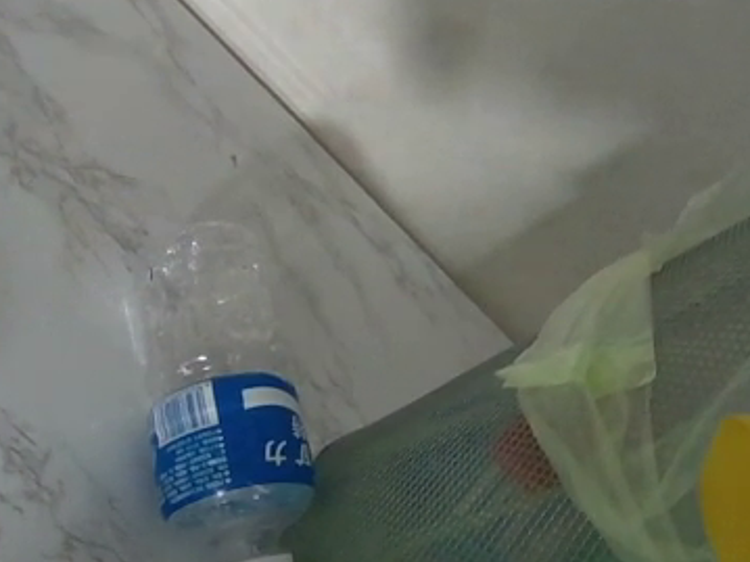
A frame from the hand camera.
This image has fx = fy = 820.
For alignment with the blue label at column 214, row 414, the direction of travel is left.
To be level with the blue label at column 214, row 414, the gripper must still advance 16.6 centimeters.
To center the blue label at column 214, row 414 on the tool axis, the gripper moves 3.1 centimeters to the left and 15.7 centimeters down.
